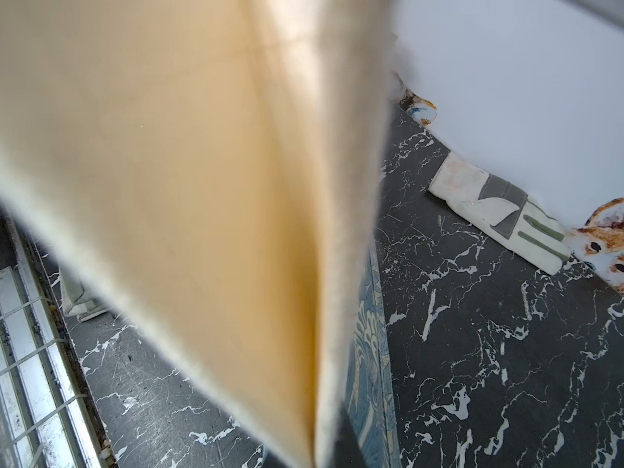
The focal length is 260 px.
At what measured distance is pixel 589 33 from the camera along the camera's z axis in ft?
1.164

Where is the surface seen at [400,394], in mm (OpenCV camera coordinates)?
(116, 194, 335)

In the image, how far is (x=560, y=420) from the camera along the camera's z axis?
338mm

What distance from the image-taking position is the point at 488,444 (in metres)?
0.318

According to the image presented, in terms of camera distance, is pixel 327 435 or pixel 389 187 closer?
pixel 327 435

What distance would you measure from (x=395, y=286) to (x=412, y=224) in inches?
4.61

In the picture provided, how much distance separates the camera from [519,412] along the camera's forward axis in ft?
1.109

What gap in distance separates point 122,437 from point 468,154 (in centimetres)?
71.2

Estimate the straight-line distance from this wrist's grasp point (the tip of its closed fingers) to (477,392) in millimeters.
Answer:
363

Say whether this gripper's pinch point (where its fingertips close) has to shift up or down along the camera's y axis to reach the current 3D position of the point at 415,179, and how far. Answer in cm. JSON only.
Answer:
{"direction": "up", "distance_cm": 15.2}

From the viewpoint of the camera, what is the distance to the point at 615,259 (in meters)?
0.446

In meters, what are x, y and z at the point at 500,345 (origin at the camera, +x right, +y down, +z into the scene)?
(0.277, 0.152, 0.376)

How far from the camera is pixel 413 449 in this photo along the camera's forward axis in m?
0.309

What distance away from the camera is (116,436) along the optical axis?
292 mm

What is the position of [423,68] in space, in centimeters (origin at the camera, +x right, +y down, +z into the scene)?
(23.5, -32.3, 54.9)

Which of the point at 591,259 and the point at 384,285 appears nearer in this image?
the point at 384,285

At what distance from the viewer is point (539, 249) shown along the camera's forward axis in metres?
0.448

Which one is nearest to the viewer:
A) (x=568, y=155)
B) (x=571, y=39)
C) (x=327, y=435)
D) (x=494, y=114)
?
(x=327, y=435)

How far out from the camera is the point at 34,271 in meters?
0.369

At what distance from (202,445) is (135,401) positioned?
0.302ft

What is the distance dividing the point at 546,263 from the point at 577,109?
231mm

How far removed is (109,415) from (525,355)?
548 millimetres

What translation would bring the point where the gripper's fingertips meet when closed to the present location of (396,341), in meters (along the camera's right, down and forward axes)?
(0.112, 0.090, 0.271)

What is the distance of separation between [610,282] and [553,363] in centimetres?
20.5

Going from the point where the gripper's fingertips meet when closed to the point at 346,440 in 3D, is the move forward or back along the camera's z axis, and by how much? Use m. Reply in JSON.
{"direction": "back", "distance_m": 0.028}

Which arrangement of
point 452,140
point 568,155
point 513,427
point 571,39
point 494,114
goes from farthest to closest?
1. point 452,140
2. point 494,114
3. point 568,155
4. point 571,39
5. point 513,427

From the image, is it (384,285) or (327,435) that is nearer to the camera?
(327,435)
